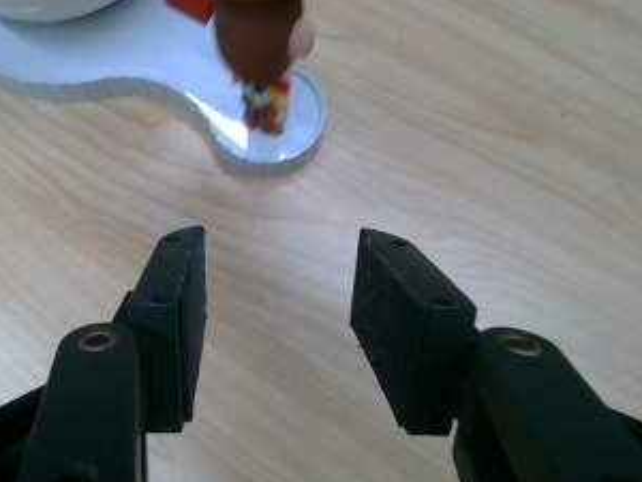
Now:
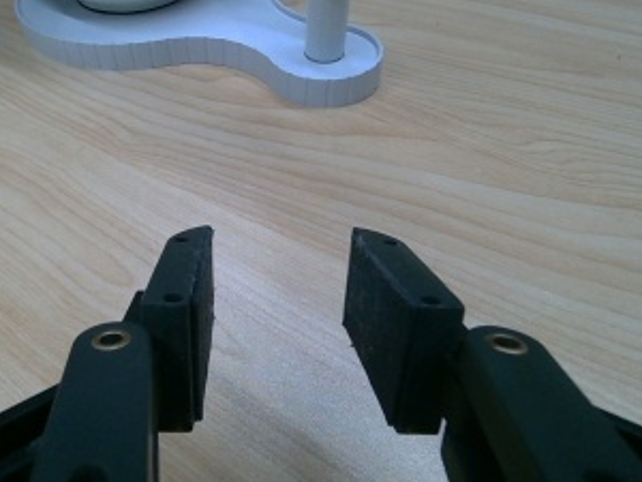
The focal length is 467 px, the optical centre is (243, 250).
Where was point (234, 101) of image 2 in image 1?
[175, 161]
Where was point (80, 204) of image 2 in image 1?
[34, 297]
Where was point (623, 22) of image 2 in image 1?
[590, 53]
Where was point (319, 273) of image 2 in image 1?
[234, 384]
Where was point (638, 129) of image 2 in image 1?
[542, 225]
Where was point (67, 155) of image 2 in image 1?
[16, 231]
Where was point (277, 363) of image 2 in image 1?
[194, 466]
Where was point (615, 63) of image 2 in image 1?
[557, 123]
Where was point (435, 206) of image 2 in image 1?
[340, 315]
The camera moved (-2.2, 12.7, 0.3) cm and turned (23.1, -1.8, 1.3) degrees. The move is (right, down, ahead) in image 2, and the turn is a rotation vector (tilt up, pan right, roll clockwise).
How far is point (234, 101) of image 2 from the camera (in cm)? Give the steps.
In image 1: (175, 161)
Lens distortion: small
Corrected for the turn = (175, 161) rotated by (-23.1, 1.8, -1.3) degrees = (190, 353)
Disparity in y = 353 − 101 = 252 px
Pixels from centre = 353 − 250 = 103 px
Depth = (focal length × move down − pixels from centre × move ahead) / disparity = (467 × 12.7 − 103 × 0.3) / 252 = (5930.9 − 30.9) / 252 = 5900 / 252 = 23.4 cm
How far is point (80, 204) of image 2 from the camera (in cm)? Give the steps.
In image 1: (34, 297)
Lens distortion: small
Corrected for the turn = (34, 297) rotated by (-23.1, 1.8, -1.3) degrees = (28, 510)
Disparity in y = 510 − 204 = 306 px
Pixels from centre = 510 − 250 = 260 px
Depth = (focal length × move down − pixels from centre × move ahead) / disparity = (467 × 12.7 − 260 × 0.3) / 306 = (5930.9 − 78) / 306 = 5852.9 / 306 = 19.1 cm
